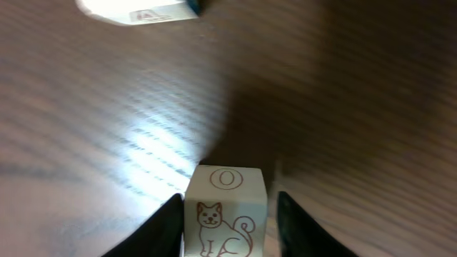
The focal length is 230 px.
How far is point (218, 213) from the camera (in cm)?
8.1
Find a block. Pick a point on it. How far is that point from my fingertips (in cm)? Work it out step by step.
Where the fingertips would meet: at (225, 212), depth ~ 9.5 cm
Block: at (226, 193), depth ~ 8.4 cm
Forward = object depth - fingertip depth = 8.4 - 9.5 = -1.1 cm
Right of the fingertips ~ 0.0 cm
Down from the fingertips ~ -1.1 cm
Total distance = sqrt(forward**2 + right**2 + down**2) = sqrt((-1.1)**2 + 0.0**2 + (-1.1)**2) = 1.6 cm
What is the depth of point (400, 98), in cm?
9.9
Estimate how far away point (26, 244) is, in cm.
12.6
